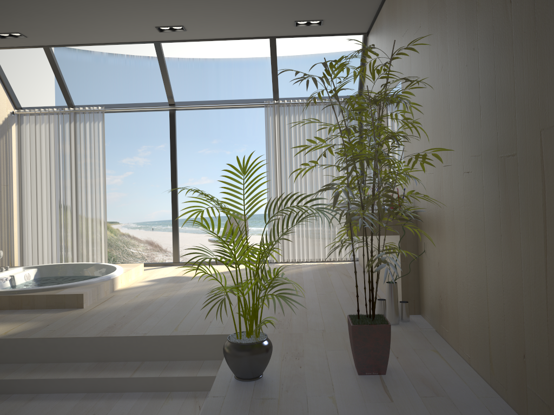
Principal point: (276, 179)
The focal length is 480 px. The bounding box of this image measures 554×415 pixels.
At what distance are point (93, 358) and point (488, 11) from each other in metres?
3.17

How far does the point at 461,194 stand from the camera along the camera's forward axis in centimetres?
262

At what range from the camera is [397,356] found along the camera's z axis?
273cm

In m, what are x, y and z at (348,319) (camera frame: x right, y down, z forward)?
(0.39, 0.77, 2.61)

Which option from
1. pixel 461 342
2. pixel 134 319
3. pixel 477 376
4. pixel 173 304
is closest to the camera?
pixel 477 376

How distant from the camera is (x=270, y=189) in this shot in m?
6.12

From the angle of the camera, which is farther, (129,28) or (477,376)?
(129,28)

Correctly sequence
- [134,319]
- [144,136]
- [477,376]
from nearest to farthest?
[477,376] < [134,319] < [144,136]

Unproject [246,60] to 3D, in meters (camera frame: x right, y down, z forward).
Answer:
(-1.06, -4.12, 16.64)

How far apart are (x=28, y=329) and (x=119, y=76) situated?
13.4 metres

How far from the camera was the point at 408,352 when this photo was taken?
9.15 ft

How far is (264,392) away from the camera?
231cm

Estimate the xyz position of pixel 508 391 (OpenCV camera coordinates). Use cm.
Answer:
(102, 94, 211)

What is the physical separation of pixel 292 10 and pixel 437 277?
3.00 meters

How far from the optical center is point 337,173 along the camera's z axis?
6.10m

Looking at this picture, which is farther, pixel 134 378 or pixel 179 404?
pixel 134 378

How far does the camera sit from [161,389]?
2.97m

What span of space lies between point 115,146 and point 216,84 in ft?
13.1

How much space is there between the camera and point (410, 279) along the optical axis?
3589mm

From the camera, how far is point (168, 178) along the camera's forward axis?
16.2 meters

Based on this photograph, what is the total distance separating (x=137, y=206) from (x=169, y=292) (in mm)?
11750

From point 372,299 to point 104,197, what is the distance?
462 centimetres

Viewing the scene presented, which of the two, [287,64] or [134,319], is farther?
[287,64]
